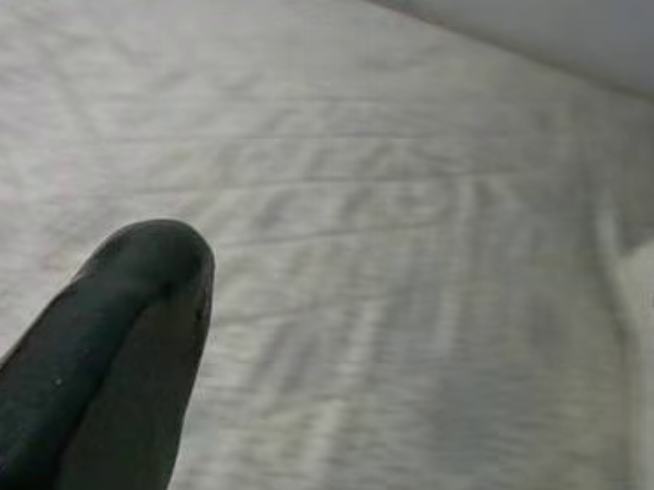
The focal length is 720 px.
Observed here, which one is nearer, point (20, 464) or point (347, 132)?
point (20, 464)

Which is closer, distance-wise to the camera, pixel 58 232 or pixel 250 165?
pixel 58 232

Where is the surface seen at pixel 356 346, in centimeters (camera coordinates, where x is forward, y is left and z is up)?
(63.5, -2.7, -8.9)

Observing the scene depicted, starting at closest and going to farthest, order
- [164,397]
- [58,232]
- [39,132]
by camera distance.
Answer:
[164,397] → [58,232] → [39,132]

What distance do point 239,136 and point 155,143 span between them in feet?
0.34

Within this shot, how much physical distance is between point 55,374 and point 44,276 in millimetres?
585

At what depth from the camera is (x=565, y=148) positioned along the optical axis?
3.493 feet

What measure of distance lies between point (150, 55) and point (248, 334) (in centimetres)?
51.7

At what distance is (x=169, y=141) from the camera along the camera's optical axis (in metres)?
0.82

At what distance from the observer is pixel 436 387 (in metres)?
0.62

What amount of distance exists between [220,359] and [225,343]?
0.02m

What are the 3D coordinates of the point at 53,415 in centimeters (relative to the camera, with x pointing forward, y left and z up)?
(6.4, 2.3, -1.4)

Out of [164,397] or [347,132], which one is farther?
[347,132]

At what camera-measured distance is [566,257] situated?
2.730 feet

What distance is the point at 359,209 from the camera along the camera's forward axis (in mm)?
804

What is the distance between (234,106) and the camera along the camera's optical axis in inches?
36.28

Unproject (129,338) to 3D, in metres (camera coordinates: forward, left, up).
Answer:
(0.075, 0.020, -0.009)

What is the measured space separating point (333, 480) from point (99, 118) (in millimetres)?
506

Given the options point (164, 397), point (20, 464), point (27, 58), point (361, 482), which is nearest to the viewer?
point (20, 464)

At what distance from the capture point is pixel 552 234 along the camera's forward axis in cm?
86.3

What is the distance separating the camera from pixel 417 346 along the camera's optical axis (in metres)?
0.65

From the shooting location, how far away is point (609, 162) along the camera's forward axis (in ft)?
3.48

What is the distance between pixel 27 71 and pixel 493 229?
583 mm
